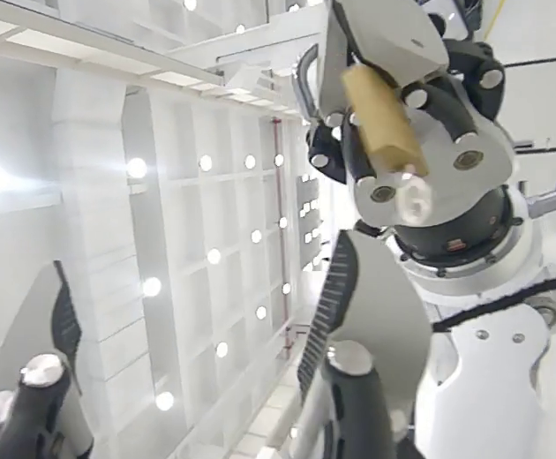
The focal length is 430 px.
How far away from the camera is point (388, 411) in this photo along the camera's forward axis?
0.098 meters

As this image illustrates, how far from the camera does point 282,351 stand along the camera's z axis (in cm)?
756.7

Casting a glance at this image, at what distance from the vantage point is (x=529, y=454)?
0.384 m

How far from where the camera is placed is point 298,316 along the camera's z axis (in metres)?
7.875

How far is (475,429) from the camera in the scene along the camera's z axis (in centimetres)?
38.1

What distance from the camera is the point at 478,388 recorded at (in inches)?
14.90

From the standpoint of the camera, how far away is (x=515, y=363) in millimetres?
372

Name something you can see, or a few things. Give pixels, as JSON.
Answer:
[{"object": "silvery key", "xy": [409, 195]}, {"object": "padlock", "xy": [380, 125]}]
